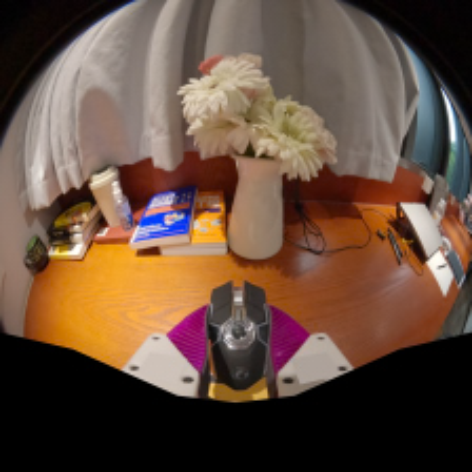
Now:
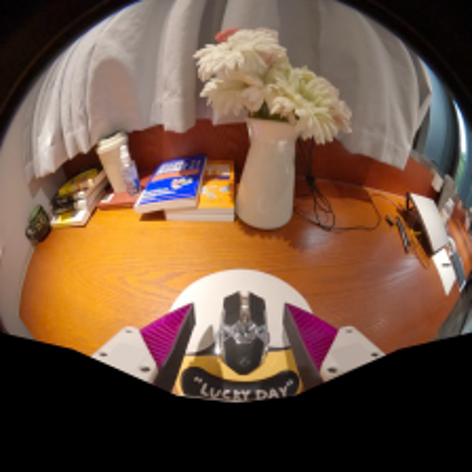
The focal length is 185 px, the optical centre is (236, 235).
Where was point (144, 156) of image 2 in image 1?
[136, 190]
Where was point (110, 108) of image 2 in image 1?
[100, 142]
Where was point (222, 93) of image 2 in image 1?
[208, 133]
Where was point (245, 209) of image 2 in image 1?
[237, 242]
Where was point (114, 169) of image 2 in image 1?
[108, 204]
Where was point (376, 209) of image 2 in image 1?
[366, 225]
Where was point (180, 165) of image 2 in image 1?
[171, 198]
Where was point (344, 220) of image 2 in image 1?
[334, 241]
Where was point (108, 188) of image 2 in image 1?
[102, 221]
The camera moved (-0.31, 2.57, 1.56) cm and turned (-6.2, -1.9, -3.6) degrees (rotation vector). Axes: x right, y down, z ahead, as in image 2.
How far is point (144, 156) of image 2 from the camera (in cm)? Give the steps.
Same point in image 1: (136, 190)
Lens distortion: too large to triangulate
Depth ≈ 47.7 cm
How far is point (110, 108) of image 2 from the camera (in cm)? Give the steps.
Same point in image 1: (100, 142)
Lens distortion: too large to triangulate
Depth ≈ 26.3 cm
